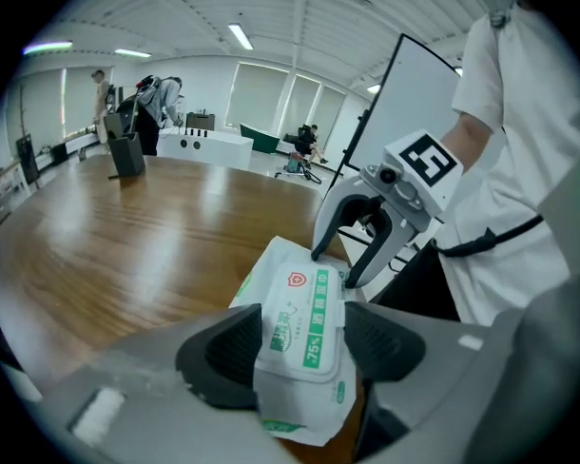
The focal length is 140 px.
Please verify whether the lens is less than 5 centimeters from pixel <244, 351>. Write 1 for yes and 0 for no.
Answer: 0
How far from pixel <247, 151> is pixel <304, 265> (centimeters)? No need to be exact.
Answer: 233 centimeters.
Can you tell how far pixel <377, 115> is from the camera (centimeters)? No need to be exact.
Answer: 55 centimeters.
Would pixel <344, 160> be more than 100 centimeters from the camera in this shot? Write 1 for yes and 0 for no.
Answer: 0
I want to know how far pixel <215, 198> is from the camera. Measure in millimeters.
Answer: 281 millimeters.
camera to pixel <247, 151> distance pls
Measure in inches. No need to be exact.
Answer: 78 inches.
